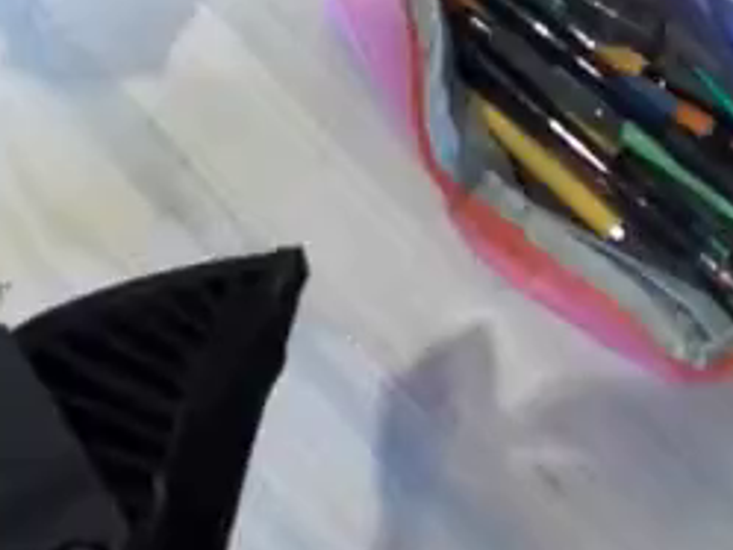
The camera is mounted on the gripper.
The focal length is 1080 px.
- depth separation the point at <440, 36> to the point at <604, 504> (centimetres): 6.8
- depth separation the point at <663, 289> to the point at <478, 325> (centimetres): 7.2
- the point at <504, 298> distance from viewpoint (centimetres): 39.7
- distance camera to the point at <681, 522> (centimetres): 37.8
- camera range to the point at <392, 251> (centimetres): 40.7
